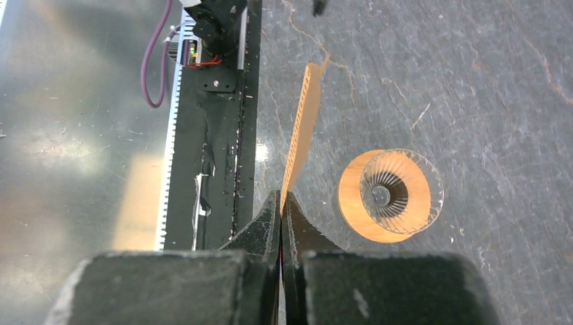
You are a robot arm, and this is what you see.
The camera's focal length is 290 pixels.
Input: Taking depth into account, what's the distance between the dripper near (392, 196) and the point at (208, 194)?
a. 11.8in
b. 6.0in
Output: a
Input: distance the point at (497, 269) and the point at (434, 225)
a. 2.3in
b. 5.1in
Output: b
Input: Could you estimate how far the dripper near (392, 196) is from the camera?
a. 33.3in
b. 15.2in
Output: b
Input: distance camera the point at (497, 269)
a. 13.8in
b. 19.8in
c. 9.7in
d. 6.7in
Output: b
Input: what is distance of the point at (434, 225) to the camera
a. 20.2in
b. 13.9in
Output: a
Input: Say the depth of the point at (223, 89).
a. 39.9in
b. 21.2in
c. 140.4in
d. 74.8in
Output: b
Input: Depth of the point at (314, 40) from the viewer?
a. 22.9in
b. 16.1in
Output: a
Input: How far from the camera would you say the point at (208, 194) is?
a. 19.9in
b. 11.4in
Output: a
